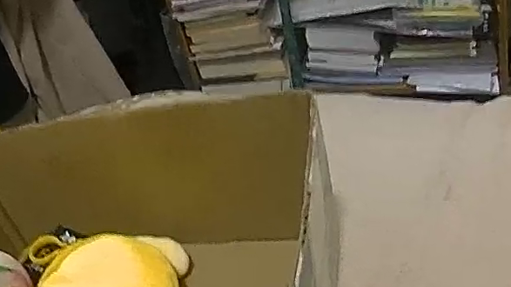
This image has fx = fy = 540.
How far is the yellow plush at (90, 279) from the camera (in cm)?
32.5
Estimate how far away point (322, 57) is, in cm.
105.2
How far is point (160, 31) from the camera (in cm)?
118.2
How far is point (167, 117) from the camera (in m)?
0.30
